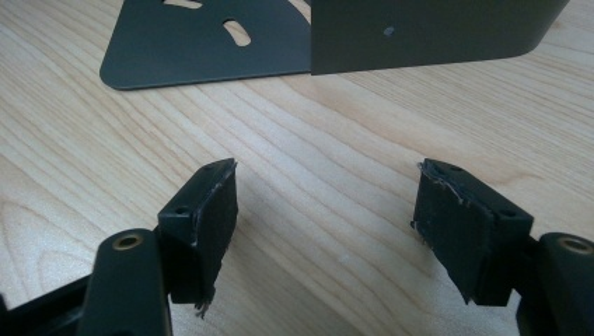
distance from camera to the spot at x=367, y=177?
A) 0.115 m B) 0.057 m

A) 0.115 m

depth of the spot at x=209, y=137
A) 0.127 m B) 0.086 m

A) 0.127 m

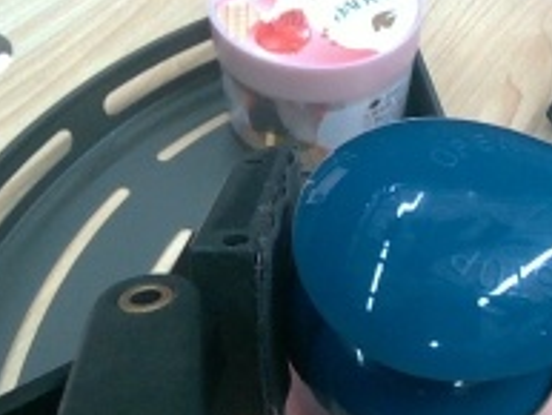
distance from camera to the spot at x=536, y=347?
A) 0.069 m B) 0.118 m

A) 0.069 m

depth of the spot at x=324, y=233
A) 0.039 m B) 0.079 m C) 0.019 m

B) 0.079 m

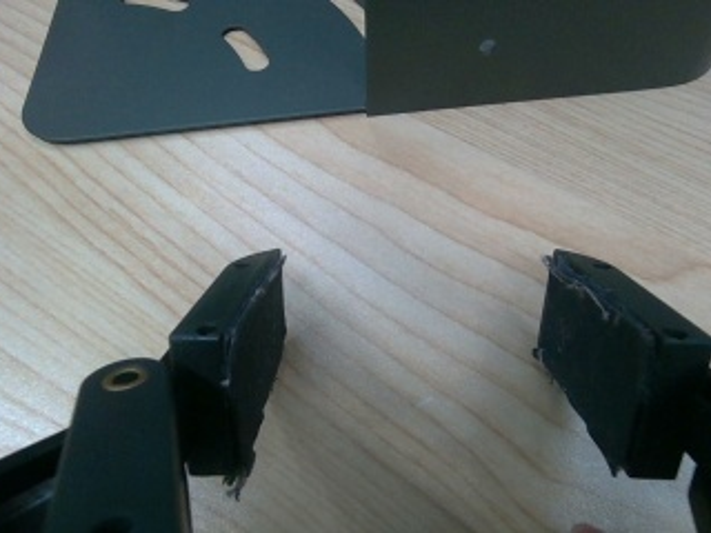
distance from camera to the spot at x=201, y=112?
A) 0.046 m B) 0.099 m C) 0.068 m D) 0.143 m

D) 0.143 m

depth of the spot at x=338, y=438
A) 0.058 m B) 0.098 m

B) 0.098 m

